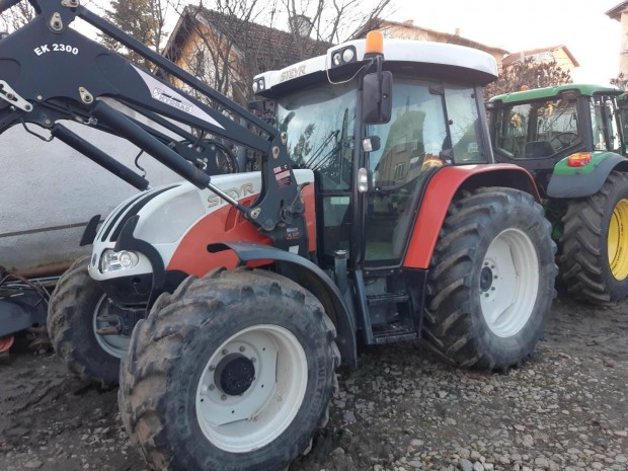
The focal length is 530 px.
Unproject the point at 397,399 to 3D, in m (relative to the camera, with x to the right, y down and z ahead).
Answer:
(0.51, 0.99, 3.22)

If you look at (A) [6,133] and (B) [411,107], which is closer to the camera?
(B) [411,107]

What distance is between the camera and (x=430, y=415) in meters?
3.03

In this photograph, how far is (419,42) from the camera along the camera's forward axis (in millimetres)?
3225

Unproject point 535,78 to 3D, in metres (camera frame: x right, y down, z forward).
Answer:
(5.93, -4.20, 14.25)

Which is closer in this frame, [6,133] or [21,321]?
[21,321]

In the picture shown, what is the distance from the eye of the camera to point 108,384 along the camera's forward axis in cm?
339

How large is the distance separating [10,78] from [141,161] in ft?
12.9

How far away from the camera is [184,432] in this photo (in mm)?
2174

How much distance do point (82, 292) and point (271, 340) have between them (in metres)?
1.41

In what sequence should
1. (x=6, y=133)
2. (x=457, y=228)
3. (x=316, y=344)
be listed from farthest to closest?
(x=6, y=133), (x=457, y=228), (x=316, y=344)

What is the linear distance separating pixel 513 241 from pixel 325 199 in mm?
1433

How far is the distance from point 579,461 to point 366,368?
142 cm

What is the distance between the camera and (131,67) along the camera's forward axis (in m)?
2.46

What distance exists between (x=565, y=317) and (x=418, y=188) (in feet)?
7.45

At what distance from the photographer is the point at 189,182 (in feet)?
9.43

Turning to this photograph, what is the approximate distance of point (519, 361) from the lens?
360 cm

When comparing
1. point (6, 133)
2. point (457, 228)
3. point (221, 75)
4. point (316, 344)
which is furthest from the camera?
point (221, 75)

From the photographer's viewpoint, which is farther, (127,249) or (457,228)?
(457,228)

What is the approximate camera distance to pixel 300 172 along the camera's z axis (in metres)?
3.21

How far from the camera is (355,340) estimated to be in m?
2.88

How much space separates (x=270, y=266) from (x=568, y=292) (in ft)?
10.9

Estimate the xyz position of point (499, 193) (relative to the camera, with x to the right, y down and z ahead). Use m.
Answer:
(1.22, -0.27, 3.50)
